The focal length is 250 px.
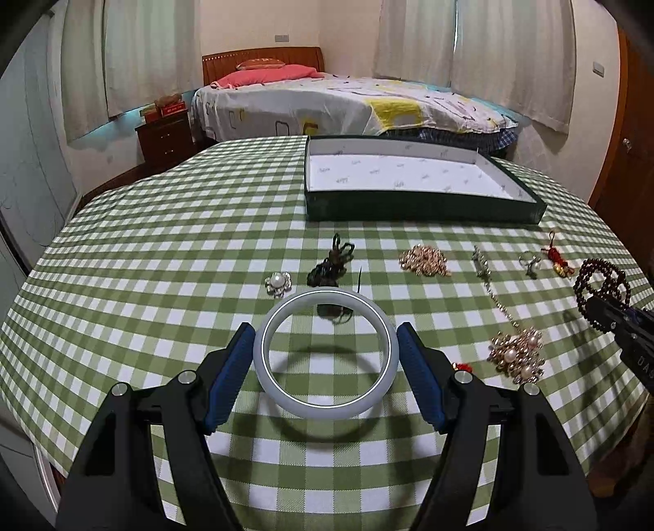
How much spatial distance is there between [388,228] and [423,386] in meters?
0.192

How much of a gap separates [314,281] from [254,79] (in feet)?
6.873

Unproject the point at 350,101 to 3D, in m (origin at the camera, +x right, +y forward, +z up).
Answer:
(0.060, 0.557, 0.424)

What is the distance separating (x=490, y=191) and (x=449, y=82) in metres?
1.777

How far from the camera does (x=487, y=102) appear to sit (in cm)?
119.7

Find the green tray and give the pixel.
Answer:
(409, 210)

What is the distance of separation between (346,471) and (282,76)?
231.8 centimetres

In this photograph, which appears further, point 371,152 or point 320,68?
point 320,68

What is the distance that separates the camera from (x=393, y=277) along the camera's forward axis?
0.199 meters

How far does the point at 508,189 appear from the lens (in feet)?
1.061

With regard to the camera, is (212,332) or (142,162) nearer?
(212,332)

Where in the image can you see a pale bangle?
[286,392]

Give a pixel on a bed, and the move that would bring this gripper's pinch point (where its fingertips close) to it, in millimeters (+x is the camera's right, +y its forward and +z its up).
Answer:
(327, 102), offset (1, 484, 495)

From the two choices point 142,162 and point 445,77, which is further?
point 142,162

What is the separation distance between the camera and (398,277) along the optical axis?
0.200m

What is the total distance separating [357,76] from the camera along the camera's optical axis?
202.8cm

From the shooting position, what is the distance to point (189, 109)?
5.610ft

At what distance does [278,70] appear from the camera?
1.663 metres

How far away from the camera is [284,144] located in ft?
1.675

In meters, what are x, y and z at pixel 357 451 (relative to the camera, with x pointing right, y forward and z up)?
(0.016, 0.107, -0.100)
